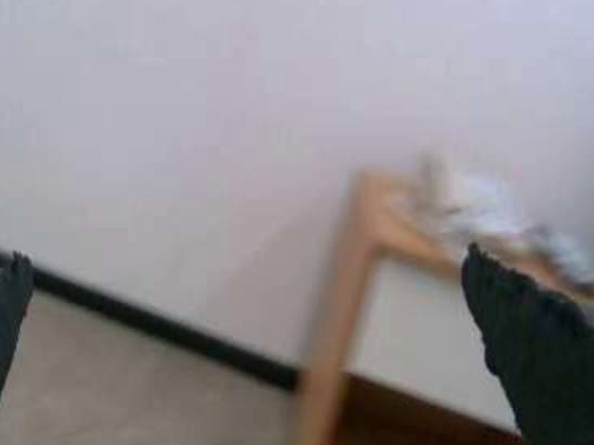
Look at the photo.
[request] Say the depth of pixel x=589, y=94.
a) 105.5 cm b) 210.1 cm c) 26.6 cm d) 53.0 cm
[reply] a) 105.5 cm
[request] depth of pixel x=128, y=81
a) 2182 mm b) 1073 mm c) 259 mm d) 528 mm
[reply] b) 1073 mm
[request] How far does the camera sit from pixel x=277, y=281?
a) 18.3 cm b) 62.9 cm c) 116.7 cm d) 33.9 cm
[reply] c) 116.7 cm
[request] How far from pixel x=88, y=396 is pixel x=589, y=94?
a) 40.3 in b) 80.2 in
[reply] a) 40.3 in
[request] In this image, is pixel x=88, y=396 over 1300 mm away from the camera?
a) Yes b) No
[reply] b) No
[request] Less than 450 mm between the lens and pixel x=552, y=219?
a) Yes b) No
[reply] b) No
